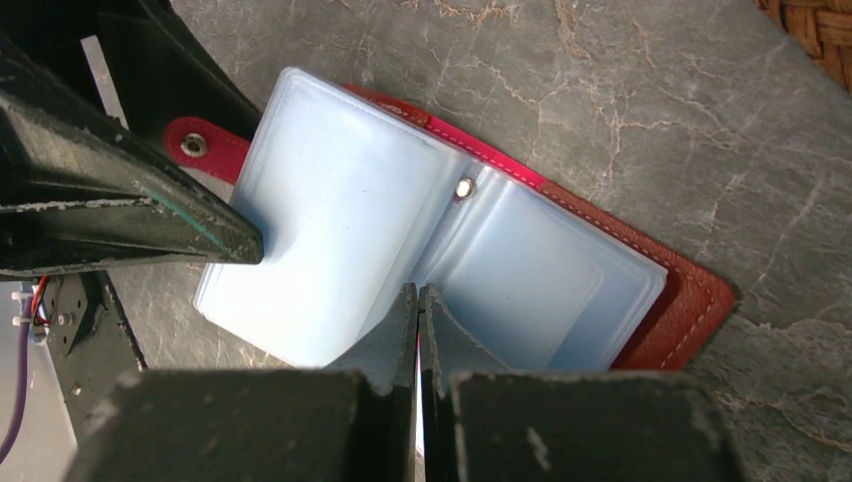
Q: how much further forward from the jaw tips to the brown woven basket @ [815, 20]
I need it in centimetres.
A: approx. 0.9cm
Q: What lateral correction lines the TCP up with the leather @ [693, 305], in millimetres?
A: right: 70mm
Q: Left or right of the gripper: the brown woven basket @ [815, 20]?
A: right
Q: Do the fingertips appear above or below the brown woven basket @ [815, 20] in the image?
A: below
